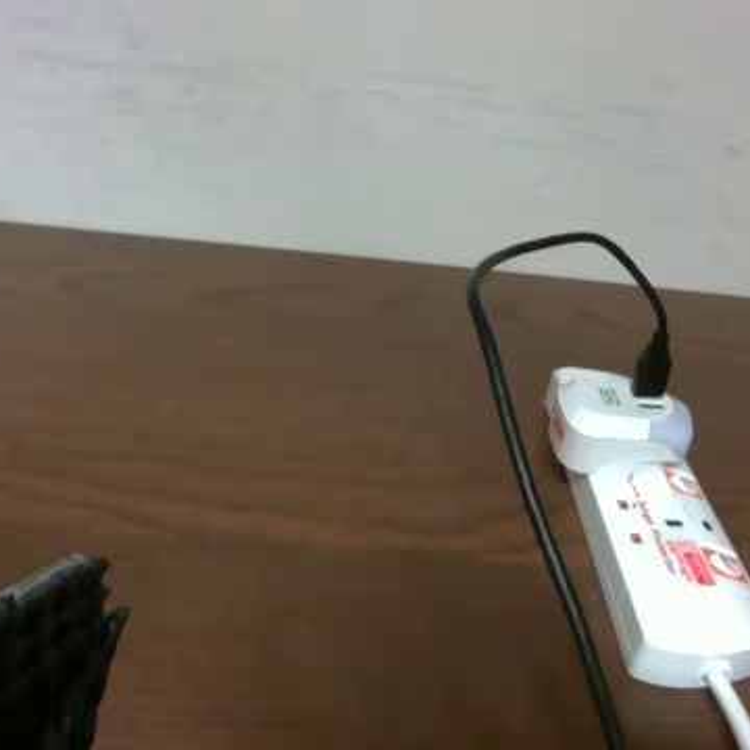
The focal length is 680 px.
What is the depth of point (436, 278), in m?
0.583
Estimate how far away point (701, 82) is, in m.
0.538
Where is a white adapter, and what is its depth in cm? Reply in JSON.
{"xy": [680, 594], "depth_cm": 27.5}
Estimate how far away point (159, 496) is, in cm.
32.8
